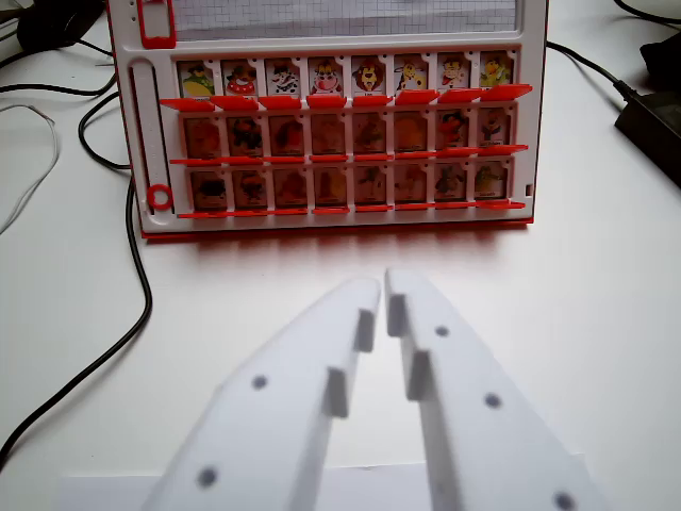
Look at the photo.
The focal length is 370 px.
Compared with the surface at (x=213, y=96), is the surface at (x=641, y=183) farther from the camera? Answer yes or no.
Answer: yes
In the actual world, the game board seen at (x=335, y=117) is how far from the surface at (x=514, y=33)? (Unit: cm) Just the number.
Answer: 14.0
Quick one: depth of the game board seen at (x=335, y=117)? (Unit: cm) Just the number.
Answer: 27.5
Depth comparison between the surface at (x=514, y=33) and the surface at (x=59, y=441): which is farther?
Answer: surface at (x=514, y=33)
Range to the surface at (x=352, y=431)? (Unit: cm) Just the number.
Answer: 21.3
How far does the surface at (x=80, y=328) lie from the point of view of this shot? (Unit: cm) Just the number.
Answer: 25.1
